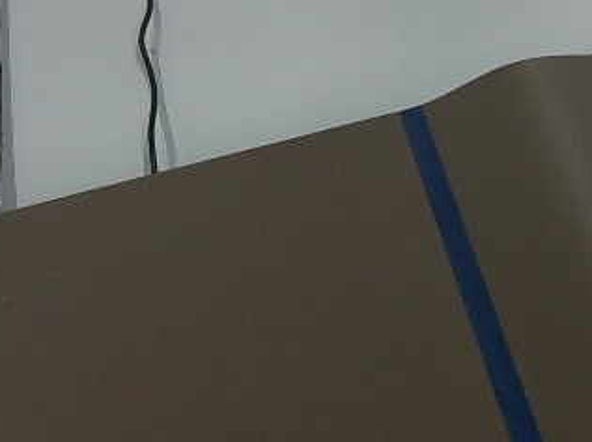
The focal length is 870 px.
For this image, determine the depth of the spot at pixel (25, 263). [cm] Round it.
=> 37 cm
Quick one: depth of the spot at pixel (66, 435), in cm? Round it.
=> 32 cm
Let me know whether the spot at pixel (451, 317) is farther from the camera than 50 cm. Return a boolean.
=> false
